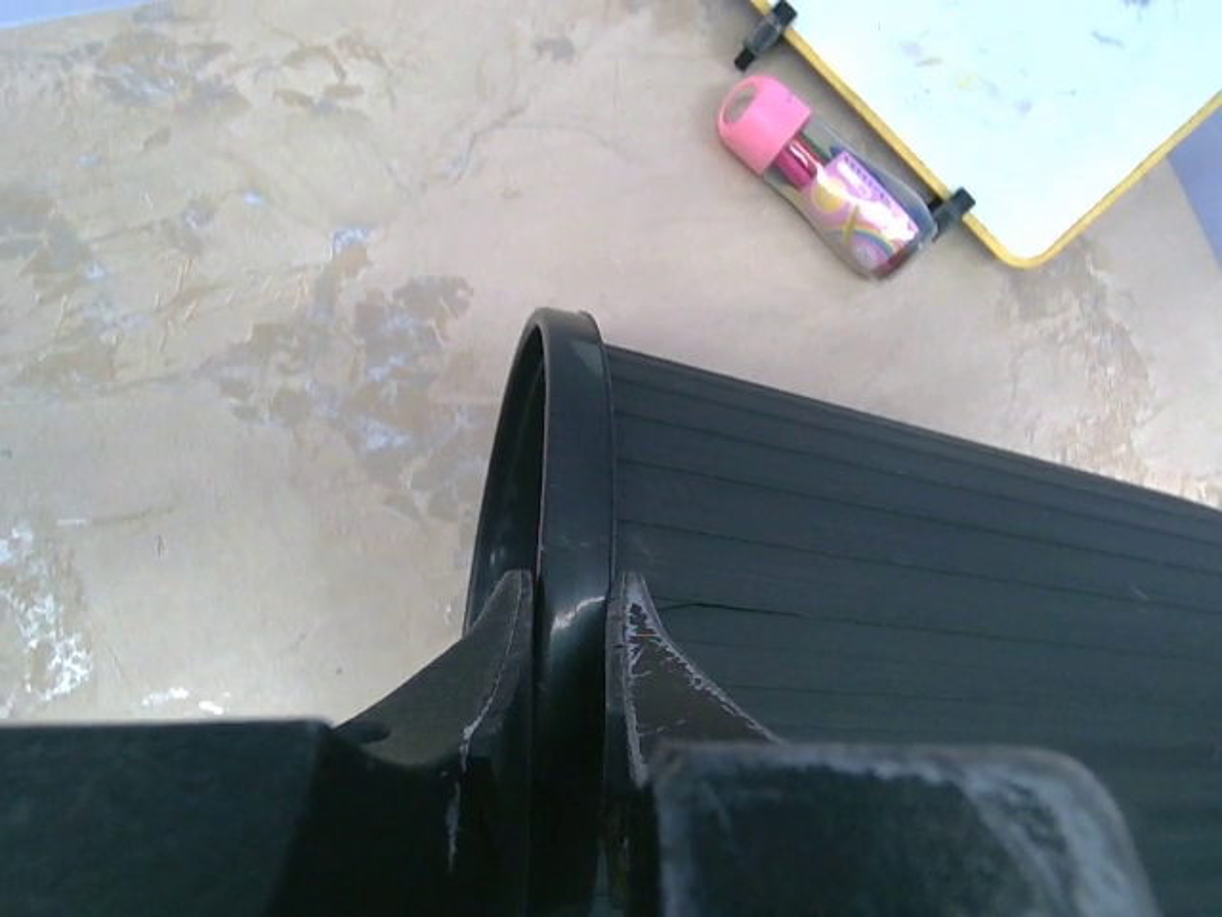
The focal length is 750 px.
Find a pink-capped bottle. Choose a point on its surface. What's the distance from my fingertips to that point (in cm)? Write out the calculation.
Where the fingertips would meet: at (579, 590), depth ~ 14.8 cm
Pink-capped bottle: at (863, 211), depth ~ 39.9 cm
Ahead = object depth - fingertip depth = 39.9 - 14.8 = 25.1 cm
Right of the fingertips ~ 13.9 cm
Down from the fingertips ~ -16.2 cm
Straight-line distance = sqrt(ahead**2 + right**2 + down**2) = sqrt(25.1**2 + 13.9**2 + (-16.2)**2) = 32.9 cm
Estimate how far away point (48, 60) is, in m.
0.340
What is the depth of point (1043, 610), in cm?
21.5
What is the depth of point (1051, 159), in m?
0.419
